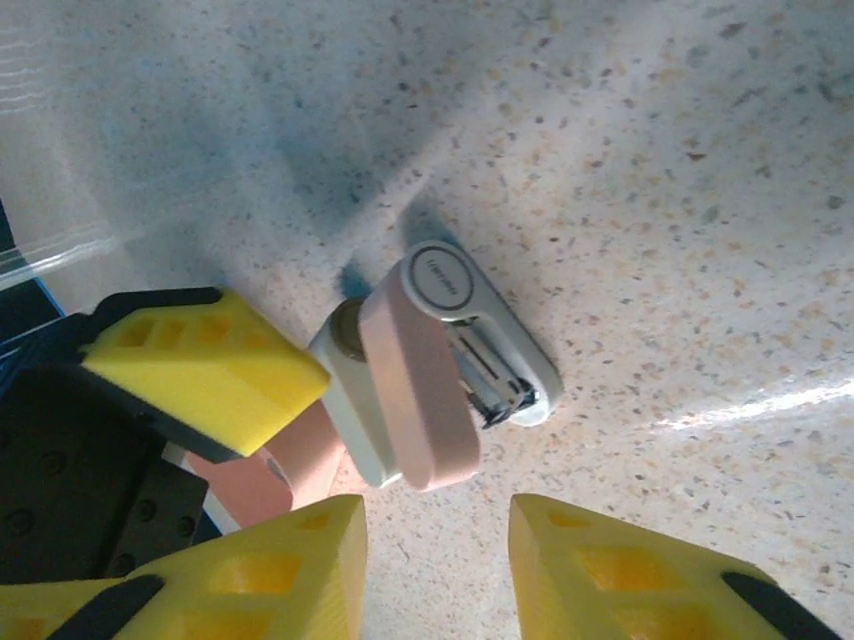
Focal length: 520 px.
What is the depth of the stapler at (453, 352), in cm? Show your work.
Real size ≈ 4.6 cm
Opposite edges: (382, 406), (509, 311)
Size in the image = √((509 - 382)² + (406 - 311)²) = 159 px
Distance = focal length × real size / size in the image = 520 × 4.6 / 159 = 15.0 cm
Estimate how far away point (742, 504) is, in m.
0.138
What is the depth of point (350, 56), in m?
0.153
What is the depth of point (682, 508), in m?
0.152
